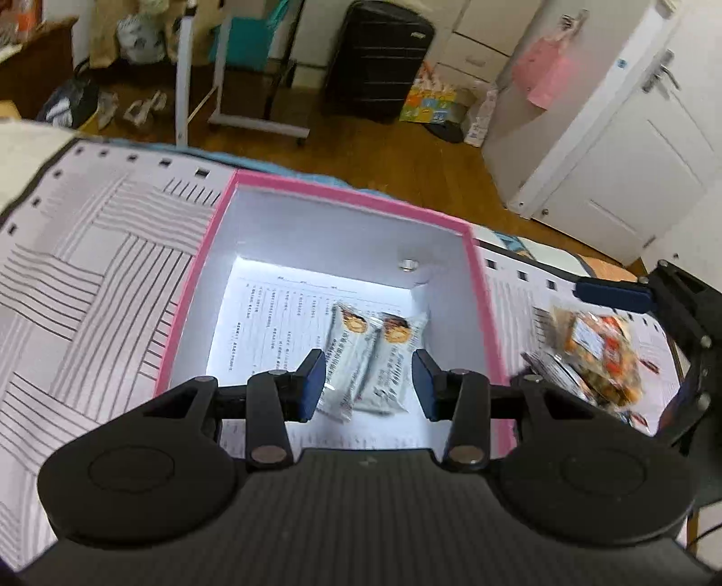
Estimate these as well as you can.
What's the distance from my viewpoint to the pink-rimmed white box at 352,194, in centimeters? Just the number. 26.0
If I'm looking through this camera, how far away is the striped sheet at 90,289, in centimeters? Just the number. 24.0
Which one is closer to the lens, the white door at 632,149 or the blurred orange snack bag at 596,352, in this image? blurred orange snack bag
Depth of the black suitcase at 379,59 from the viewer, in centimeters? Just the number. 112.5
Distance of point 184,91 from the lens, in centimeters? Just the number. 63.0
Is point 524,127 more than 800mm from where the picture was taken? Yes
